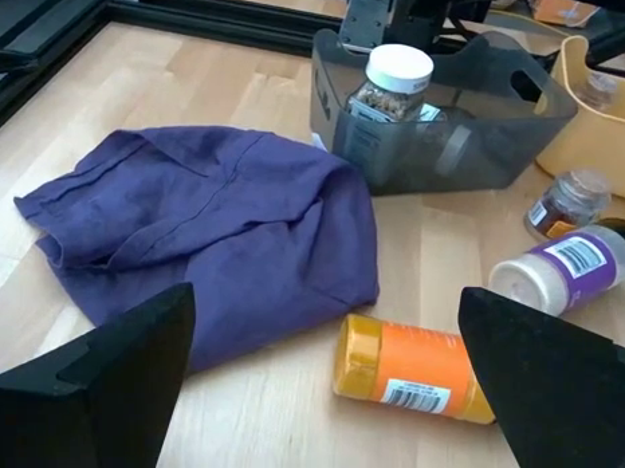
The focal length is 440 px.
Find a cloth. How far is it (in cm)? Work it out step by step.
Pixel: (207, 240)
Edges: (64, 288), (358, 173)
Apparent span = √((358 - 64)² + (288 - 173)²) = 316 px
True span ≈ 22.8 cm
Depth = focal length · true span / apparent span = 440 · 22.8 / 316 = 31.7 cm
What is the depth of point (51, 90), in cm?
42.9
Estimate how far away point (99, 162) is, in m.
0.36
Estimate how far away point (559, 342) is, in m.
0.07
